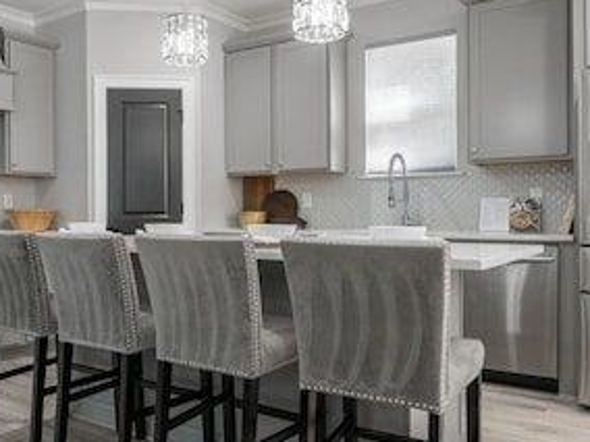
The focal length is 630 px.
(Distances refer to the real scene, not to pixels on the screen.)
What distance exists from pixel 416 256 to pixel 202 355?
31.5 inches

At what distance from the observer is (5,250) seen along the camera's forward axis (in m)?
2.55

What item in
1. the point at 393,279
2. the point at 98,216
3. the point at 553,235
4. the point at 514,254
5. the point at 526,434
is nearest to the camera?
the point at 393,279

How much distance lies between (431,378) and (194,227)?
337cm

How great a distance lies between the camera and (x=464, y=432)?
248 cm

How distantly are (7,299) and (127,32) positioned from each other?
2764 millimetres

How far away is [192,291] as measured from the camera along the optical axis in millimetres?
2013

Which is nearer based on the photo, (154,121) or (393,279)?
(393,279)

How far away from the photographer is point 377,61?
4864 mm

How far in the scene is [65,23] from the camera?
4798 mm

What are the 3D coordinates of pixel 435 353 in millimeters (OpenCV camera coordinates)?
(351, 343, 1710)

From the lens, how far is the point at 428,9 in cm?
464

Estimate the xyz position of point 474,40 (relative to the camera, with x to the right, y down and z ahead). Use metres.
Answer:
(1.12, -1.16, 4.22)

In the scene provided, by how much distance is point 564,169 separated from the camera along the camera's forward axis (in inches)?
166

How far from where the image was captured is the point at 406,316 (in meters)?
1.71

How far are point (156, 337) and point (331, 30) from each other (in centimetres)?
148

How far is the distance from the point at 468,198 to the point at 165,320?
2956 millimetres

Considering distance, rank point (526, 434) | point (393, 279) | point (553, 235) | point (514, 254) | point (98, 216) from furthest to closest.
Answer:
point (98, 216) > point (553, 235) > point (526, 434) > point (514, 254) > point (393, 279)

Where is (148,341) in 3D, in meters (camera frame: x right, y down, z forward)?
(-0.56, 0.46, 2.34)

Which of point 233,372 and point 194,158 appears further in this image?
point 194,158

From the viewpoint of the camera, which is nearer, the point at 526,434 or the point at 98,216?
the point at 526,434

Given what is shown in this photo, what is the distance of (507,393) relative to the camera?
12.7 ft

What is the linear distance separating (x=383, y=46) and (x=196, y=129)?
5.06 feet
